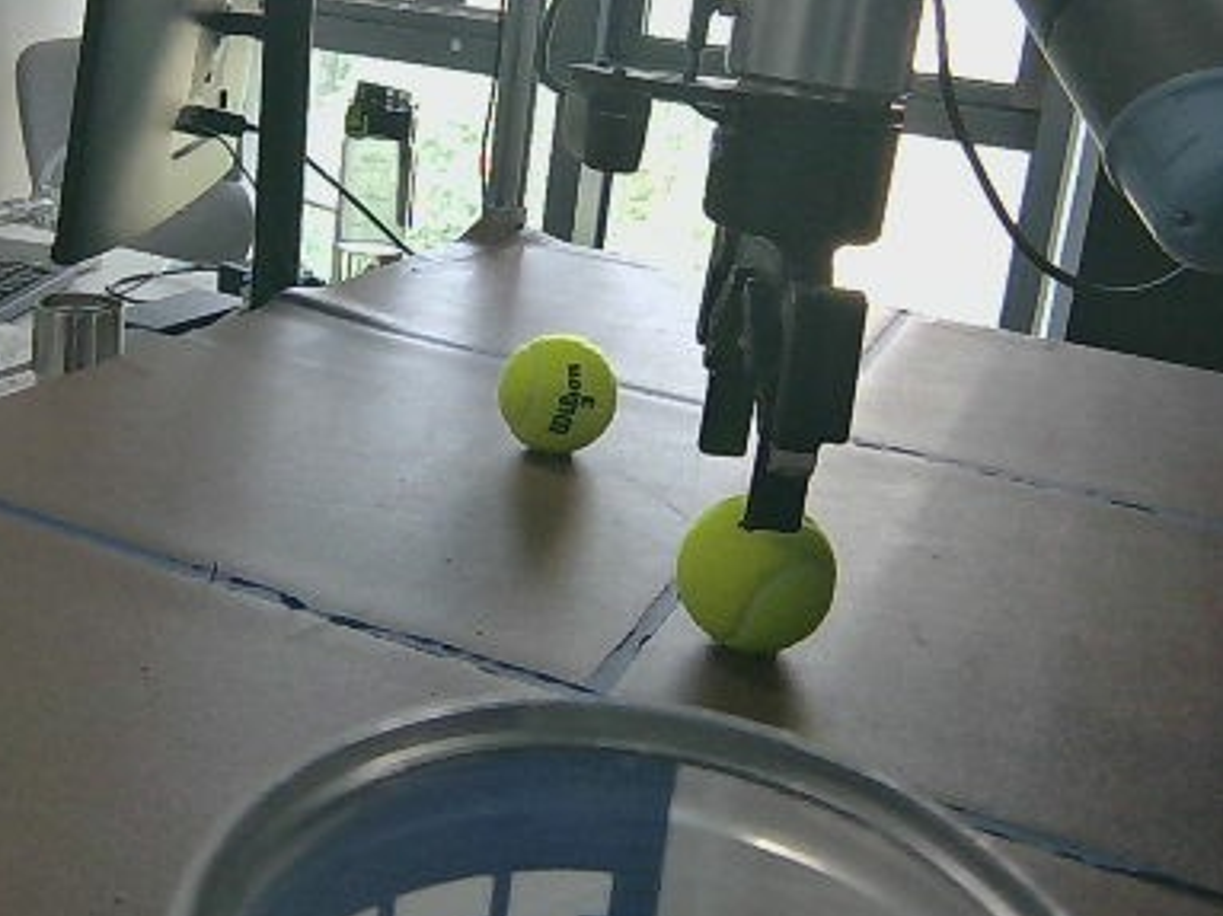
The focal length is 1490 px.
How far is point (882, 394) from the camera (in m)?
1.05
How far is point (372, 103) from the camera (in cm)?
140.3
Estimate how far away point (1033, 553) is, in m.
0.78
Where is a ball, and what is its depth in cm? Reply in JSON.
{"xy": [758, 588], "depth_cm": 60.7}
